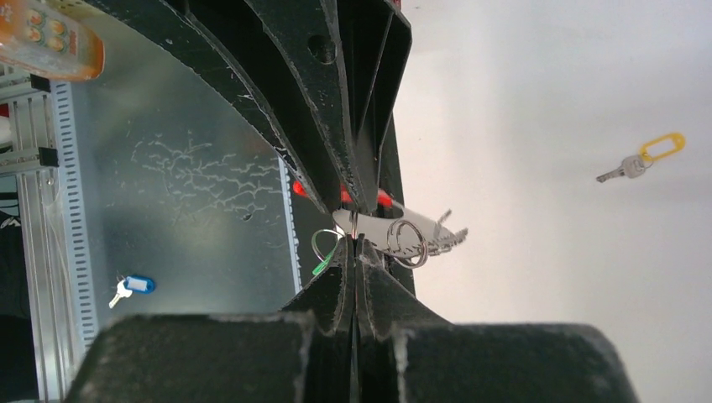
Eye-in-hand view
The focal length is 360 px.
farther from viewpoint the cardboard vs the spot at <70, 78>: not in view
estimated depth of the spot at <138, 126> (centimetres): 54.3
deeper of the spot at <527, 353> and the spot at <510, 314>: spot at <510, 314>
lens-to-blue-tagged key distance (centimetres): 53.8
the yellow-orange key camera depth (centimetres): 42.6
